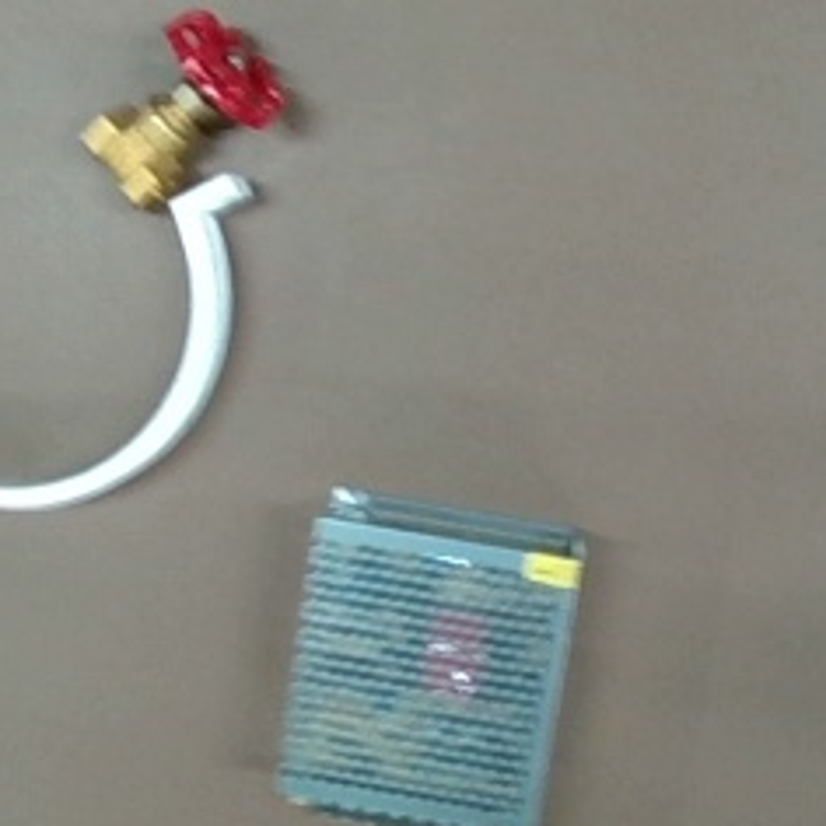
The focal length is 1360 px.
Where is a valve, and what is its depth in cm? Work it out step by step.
Position in the image: (229, 85)
Edges: (110, 167), (254, 44)
Size in pixels = sqrt((254 - 110)^2 + (167 - 44)^2) = 189 px
Actual size: about 7.2 cm
Depth = focal length * actual size / size in pixels = 1360 * 7.2 / 189 = 51.8 cm
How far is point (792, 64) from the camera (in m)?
0.522
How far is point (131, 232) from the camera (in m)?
0.540
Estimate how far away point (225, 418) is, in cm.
54.5
